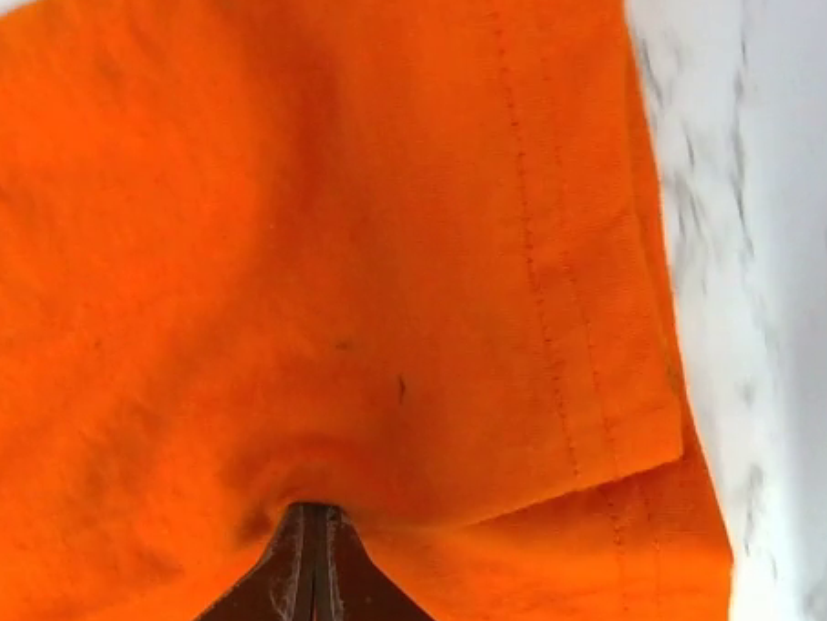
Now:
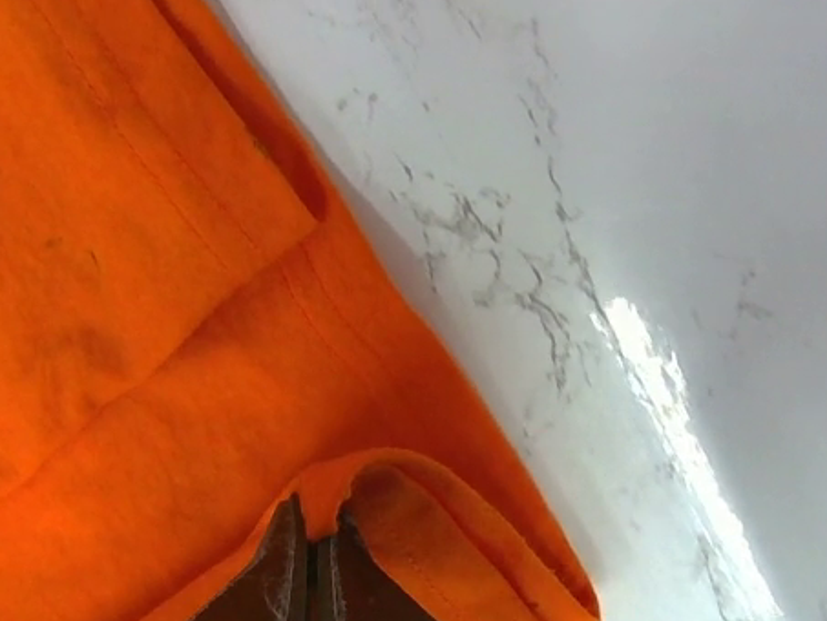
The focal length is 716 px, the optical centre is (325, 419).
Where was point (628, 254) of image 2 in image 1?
[788, 154]
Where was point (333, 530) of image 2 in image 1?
on the gripper
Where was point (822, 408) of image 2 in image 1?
out of view
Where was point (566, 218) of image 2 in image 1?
[742, 96]
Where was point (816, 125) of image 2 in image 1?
out of view
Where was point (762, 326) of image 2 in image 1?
out of view
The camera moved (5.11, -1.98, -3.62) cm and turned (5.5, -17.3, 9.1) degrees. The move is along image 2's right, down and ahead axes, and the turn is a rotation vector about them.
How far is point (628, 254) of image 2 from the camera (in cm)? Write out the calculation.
Same point in image 1: (788, 154)
Lens distortion: small
Without the rotation = (788, 154) rotated by (-5.5, 17.3, -9.1) degrees = (1088, 61)
Shift in x = 1088 − 628 = 460 px
Pixels from centre = 1088 − 325 = 763 px
Depth = (focal length × move right − pixels from centre × move ahead) ÷ shift = (716 × 5.11 − 763 × (-3.62)) ÷ 460 = (3658.76 − (-2762.06)) ÷ 460 = 6420.82 ÷ 460 = 14.0 cm
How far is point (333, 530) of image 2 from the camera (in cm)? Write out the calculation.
Same point in image 1: it moves with the camera, so can't triangulate
Depth by eye ≈ 12.5 cm
